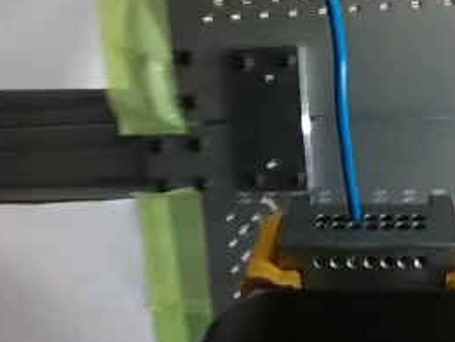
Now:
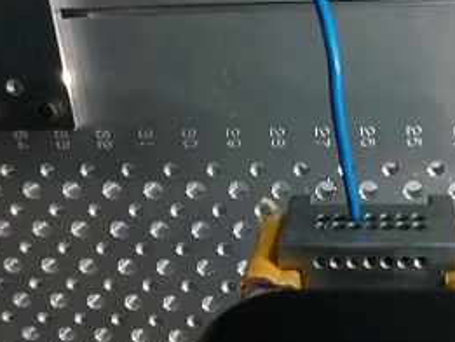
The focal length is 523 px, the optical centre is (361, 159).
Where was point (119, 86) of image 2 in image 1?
[335, 164]
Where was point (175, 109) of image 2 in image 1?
[367, 178]
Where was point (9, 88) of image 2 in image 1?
[270, 164]
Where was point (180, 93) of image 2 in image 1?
[371, 169]
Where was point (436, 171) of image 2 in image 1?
out of view
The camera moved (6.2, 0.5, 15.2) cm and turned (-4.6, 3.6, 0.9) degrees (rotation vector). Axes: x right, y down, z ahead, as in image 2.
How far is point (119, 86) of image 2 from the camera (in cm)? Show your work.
Match in image 1: (335, 164)
Lens distortion: small
Corrected for the turn = (335, 164) rotated by (4.6, -3.6, -0.9) degrees = (302, 123)
Parallax in x = 302 - 119 = 183 px
Pixels from centre = 302 - 361 = -59 px
Depth = (focal length * move right - pixels from centre * move ahead) / parallax = (523 * 6.2 - (-59) * 15.2) / 183 = (3242.6 - (-896.8)) / 183 = 4139.4 / 183 = 22.6 cm
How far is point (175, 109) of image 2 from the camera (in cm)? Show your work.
Match in image 1: (367, 178)
Lens distortion: small
Corrected for the turn = (367, 178) rotated by (4.6, -3.6, -0.9) degrees = (334, 136)
Parallax in x = 334 - 175 = 159 px
Pixels from centre = 334 - 361 = -27 px
Depth = (focal length * move right - pixels from centre * move ahead) / parallax = (523 * 6.2 - (-27) * 15.2) / 159 = (3242.6 - (-410.4)) / 159 = 3653 / 159 = 23.0 cm
